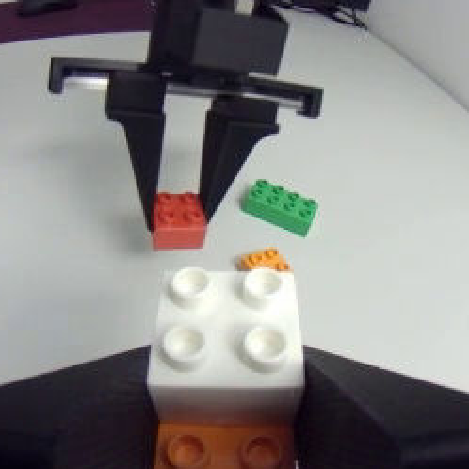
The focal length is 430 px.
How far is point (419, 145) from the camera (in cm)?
56.9
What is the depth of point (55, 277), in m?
0.309
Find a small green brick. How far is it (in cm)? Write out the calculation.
Position in the image: (275, 204)
Edge pixels: (247, 192), (311, 219)
Size in the image = √((311 − 247)² + (219 − 192)²) = 69 px
Real size ≈ 6.3 cm
Depth = focal length × real size / size in the image = 430 × 6.3 / 69 = 39.3 cm
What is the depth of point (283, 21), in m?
0.169
